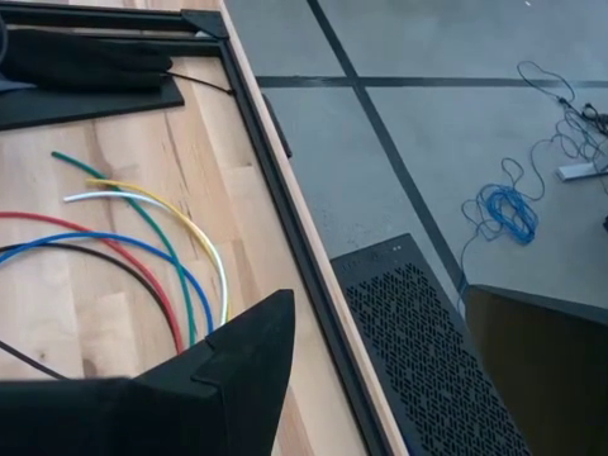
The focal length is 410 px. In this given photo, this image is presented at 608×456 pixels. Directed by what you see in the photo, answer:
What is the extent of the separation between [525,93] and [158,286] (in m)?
2.754

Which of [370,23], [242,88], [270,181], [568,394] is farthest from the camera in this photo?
[370,23]

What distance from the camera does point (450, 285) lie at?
1.596m

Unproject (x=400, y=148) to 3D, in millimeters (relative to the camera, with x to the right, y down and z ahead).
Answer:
(468, -380, 1931)

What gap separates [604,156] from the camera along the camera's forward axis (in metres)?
2.236

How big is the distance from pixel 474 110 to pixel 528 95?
0.568 metres

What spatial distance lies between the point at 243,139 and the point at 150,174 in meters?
0.133

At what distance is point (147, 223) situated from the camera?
1.559ft

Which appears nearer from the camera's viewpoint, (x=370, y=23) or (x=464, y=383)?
(x=464, y=383)

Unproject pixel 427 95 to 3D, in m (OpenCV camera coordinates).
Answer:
(0.684, -0.730, 2.200)

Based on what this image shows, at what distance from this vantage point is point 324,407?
42.3cm

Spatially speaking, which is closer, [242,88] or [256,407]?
[256,407]

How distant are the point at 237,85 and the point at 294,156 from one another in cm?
113.9

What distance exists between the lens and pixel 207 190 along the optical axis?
517mm

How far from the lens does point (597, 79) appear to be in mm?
2889

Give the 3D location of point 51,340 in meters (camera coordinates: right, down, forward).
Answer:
(-0.230, 0.103, 0.396)

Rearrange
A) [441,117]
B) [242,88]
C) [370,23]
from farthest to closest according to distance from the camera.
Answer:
[370,23]
[441,117]
[242,88]

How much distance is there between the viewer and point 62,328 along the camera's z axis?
0.402 metres

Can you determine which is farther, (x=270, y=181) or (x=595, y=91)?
(x=595, y=91)

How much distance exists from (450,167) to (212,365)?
6.725ft

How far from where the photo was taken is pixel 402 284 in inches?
33.04

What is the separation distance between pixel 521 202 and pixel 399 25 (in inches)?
53.23

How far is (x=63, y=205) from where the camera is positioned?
1.517ft
